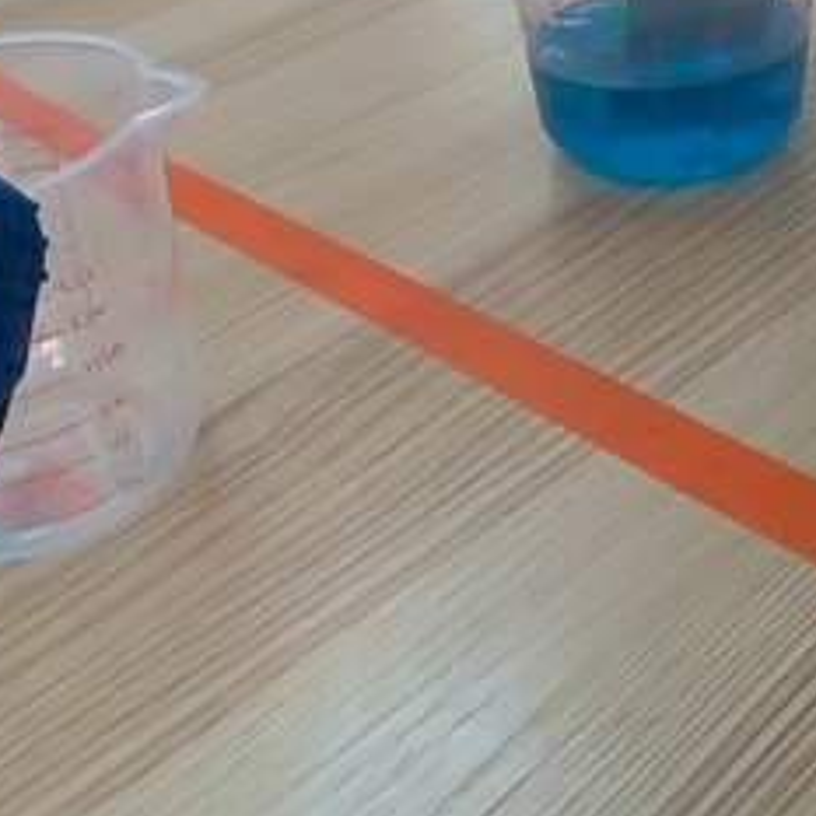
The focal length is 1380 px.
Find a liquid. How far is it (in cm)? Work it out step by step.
Position in the image: (681, 117)
Endpoints: (539, 85), (805, 97)
Apparent size = sqrt((805 - 539)^2 + (97 - 85)^2) = 266 px
Real size ≈ 7.4 cm
Distance from the camera = focal length * real size / apparent size = 1380 * 7.4 / 266 = 38.4 cm
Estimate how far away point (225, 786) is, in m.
0.23
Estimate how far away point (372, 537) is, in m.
0.28
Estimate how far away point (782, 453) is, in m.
0.29
